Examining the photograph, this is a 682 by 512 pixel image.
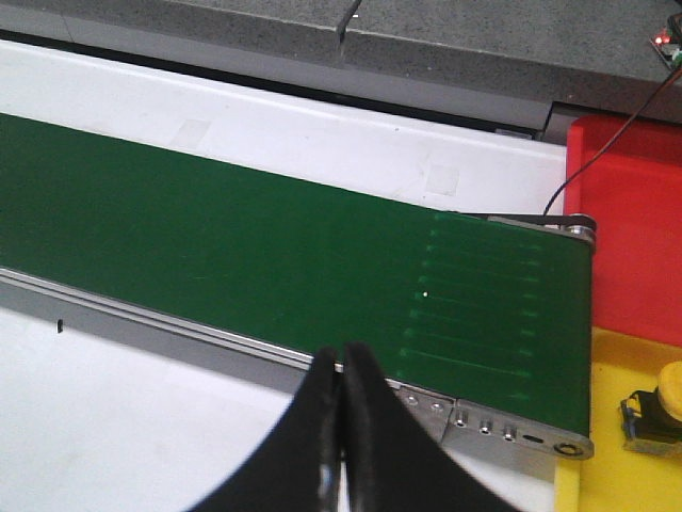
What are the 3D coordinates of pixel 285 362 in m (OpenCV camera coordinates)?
(-0.035, 0.078, 0.345)

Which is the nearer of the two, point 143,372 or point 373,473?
point 373,473

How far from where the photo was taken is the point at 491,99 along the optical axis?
21.81 inches

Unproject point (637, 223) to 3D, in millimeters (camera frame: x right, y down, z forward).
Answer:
(279, -19, 493)

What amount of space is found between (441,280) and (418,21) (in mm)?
303

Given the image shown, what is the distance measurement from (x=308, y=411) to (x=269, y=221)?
12.76 inches

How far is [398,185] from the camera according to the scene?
53.1cm

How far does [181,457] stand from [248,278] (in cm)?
13.0

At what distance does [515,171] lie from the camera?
54.0 centimetres

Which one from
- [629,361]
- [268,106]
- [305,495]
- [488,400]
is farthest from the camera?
[268,106]

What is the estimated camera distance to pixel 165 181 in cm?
43.2

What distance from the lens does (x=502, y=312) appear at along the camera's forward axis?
35.2 cm

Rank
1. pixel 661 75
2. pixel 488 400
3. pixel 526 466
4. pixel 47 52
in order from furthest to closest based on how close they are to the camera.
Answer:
pixel 47 52 > pixel 661 75 > pixel 526 466 > pixel 488 400

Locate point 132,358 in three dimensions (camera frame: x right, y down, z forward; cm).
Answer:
(-16.0, 9.0, 41.1)

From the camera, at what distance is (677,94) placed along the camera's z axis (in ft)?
1.56

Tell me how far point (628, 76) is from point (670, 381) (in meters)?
0.29

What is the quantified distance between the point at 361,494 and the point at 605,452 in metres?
0.36

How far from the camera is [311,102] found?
61.6cm

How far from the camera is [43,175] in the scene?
1.445ft

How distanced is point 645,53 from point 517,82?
11.9cm

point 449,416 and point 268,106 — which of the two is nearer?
point 449,416

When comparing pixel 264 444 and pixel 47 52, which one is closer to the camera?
pixel 264 444

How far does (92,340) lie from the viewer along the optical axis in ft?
1.38
